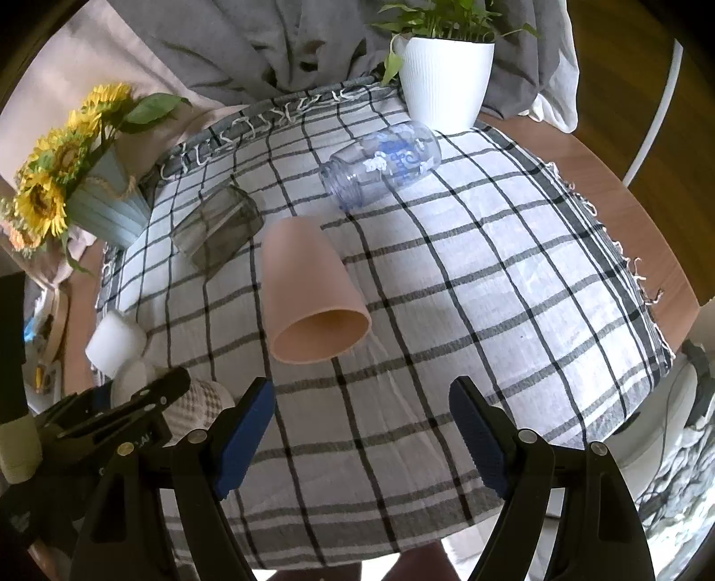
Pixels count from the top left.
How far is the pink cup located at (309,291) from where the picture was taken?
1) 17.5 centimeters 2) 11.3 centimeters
1
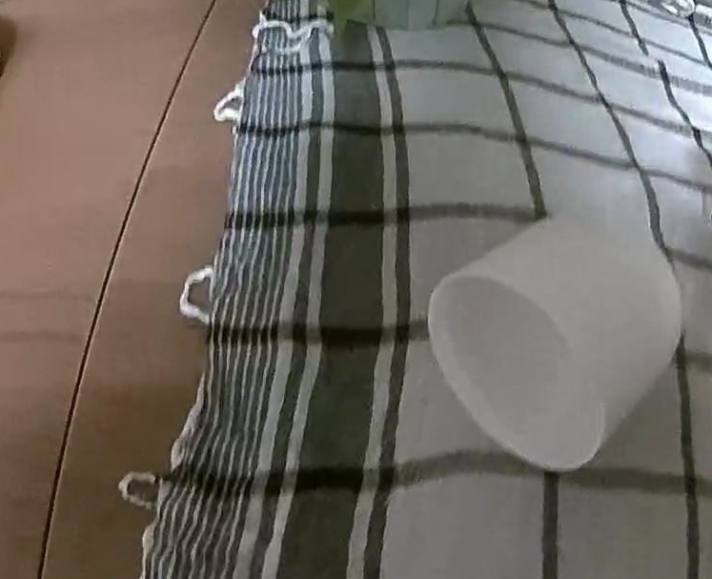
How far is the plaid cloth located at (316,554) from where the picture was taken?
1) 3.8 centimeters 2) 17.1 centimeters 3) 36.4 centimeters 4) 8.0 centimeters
2
